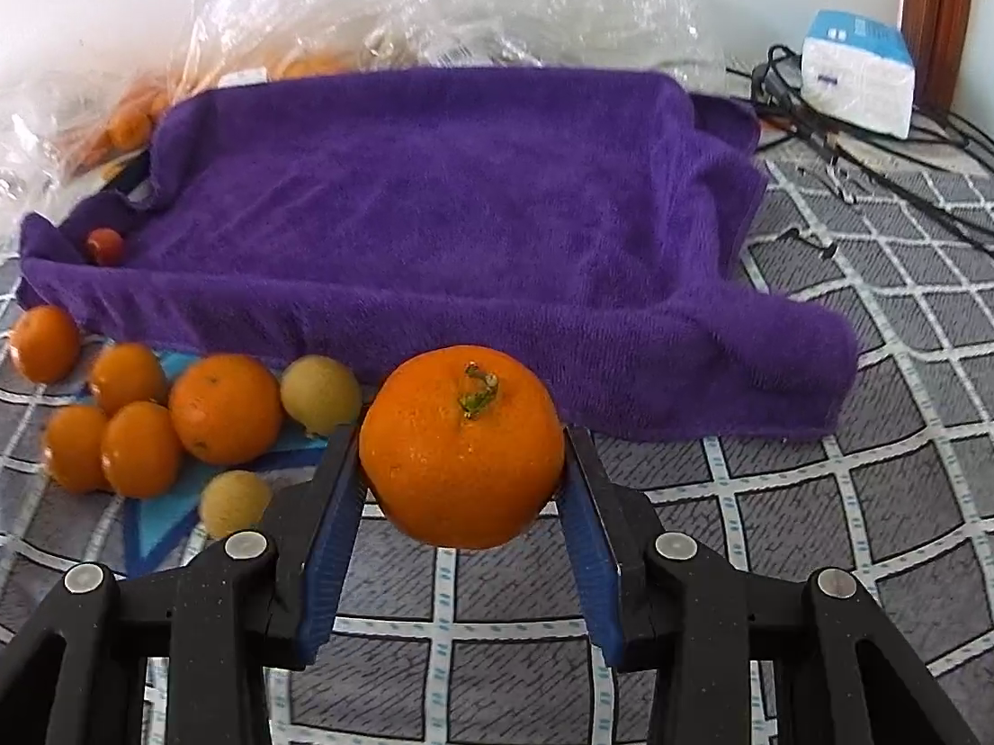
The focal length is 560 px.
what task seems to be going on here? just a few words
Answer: picking up and moving fruit
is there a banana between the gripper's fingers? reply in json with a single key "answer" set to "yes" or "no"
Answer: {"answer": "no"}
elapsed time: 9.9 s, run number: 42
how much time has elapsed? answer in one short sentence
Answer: 9.9 seconds have elapsed.
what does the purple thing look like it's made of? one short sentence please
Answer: it looks like it's made of soft, fuzzy towel fabric.
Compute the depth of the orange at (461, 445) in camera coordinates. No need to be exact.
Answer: 10 centimetres.
